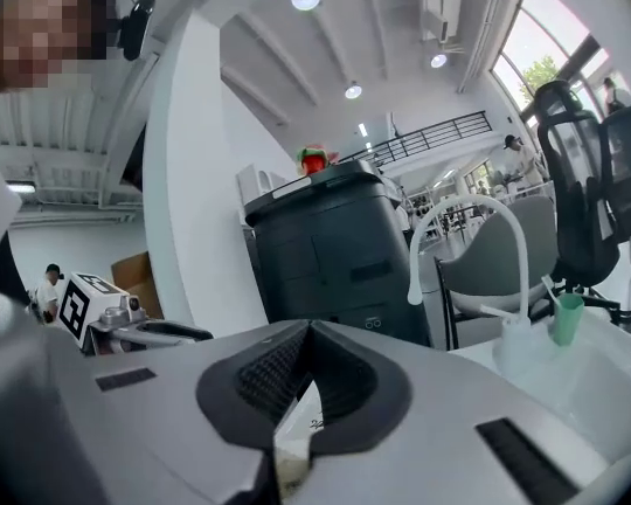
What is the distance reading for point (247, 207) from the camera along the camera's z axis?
1.848 ft

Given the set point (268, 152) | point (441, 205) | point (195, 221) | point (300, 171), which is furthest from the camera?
point (268, 152)

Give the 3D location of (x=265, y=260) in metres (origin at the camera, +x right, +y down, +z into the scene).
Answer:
(-0.182, 0.029, 0.634)

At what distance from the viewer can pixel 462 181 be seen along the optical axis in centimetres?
448.0

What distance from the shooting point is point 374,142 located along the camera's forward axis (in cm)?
534.2

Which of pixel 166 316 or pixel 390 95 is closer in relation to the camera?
pixel 166 316

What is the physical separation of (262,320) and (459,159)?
261.62 inches

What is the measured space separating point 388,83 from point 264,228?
20.518 feet

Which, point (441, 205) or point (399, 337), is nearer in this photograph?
point (441, 205)

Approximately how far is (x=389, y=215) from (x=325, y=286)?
0.301m

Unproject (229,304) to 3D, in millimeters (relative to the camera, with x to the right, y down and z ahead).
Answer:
(-242, 152, 469)

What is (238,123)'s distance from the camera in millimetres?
2012

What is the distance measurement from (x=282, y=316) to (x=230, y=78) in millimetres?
5178

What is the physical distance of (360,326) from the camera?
1.739 feet

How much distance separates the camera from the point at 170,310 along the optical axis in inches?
16.56

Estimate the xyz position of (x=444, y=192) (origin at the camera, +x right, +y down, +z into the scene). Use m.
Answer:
(4.354, -1.925, 4.947)

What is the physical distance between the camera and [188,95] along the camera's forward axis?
0.406 m

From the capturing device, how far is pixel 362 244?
1.684 feet

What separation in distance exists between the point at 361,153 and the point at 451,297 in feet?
19.987

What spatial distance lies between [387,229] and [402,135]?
245.86 inches

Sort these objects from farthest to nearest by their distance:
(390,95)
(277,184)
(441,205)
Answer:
(390,95)
(277,184)
(441,205)

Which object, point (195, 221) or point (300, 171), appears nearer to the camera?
point (195, 221)

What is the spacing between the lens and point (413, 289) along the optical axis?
0.317m
